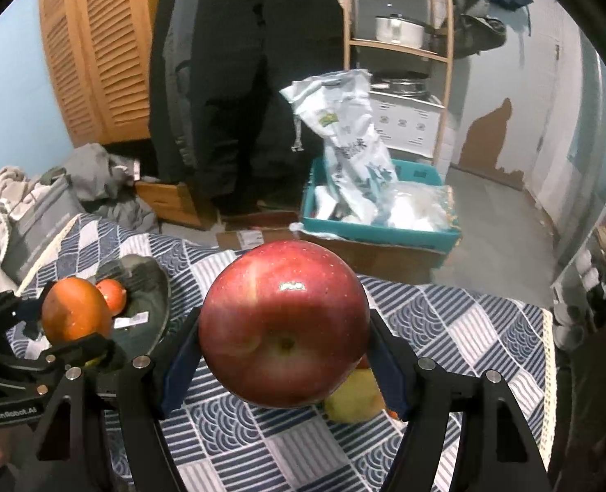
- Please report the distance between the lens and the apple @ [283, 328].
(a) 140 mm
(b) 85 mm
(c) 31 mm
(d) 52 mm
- (b) 85 mm
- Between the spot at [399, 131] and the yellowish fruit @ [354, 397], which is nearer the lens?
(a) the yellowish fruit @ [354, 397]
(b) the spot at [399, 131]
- (a) the yellowish fruit @ [354, 397]
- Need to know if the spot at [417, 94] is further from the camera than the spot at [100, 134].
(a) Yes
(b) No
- (b) No
